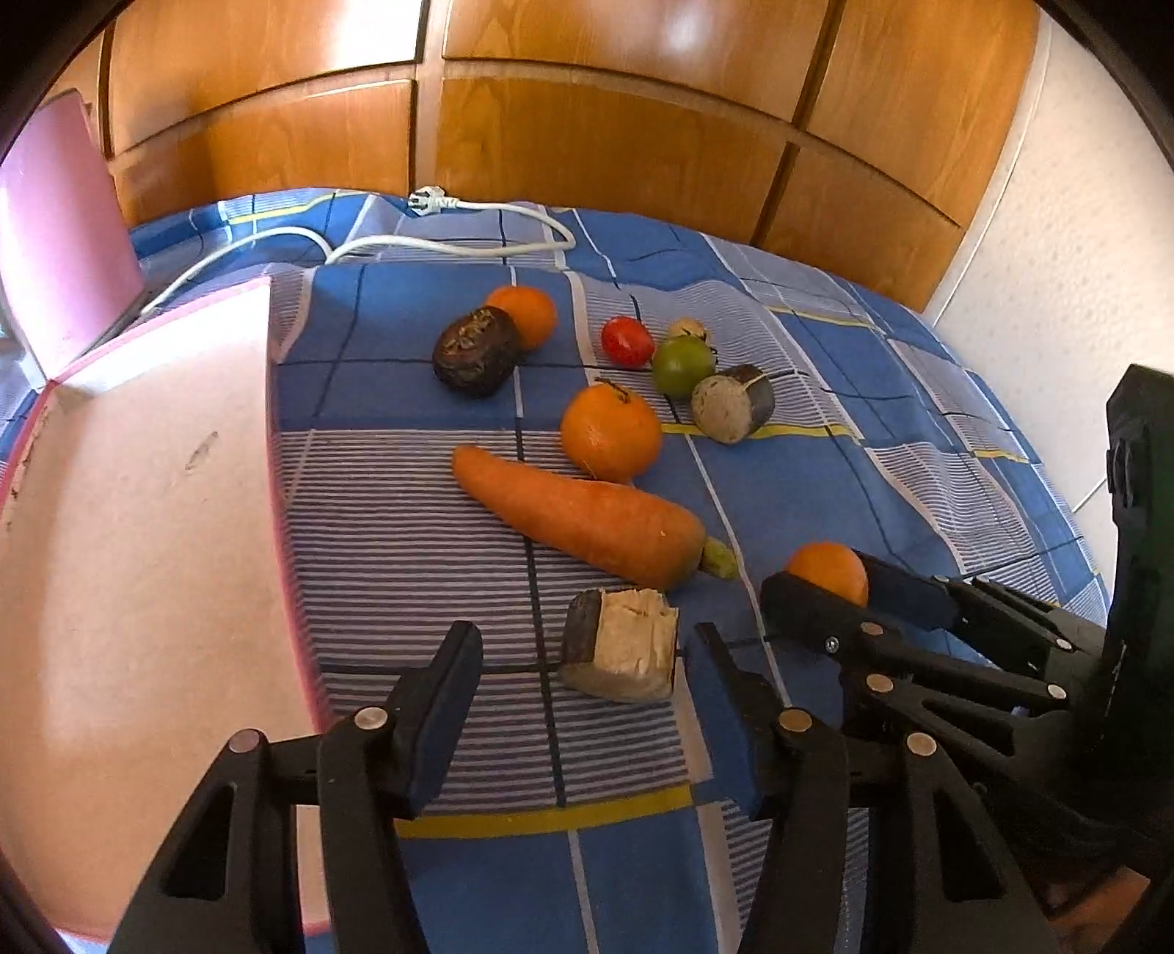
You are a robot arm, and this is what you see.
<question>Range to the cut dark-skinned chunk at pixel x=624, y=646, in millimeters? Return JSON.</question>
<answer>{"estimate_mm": 111}</answer>
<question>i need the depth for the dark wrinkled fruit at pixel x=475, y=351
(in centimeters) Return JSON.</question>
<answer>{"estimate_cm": 18.2}</answer>
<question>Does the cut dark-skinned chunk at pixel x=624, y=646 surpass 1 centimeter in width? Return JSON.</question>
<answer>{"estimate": true}</answer>
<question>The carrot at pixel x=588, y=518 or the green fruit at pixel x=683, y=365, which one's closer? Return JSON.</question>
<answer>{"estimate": "carrot"}</answer>
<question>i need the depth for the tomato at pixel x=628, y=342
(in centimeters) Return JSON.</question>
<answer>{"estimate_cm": 22.1}</answer>
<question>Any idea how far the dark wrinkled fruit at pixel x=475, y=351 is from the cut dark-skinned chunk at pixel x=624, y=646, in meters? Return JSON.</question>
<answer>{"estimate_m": 0.137}</answer>
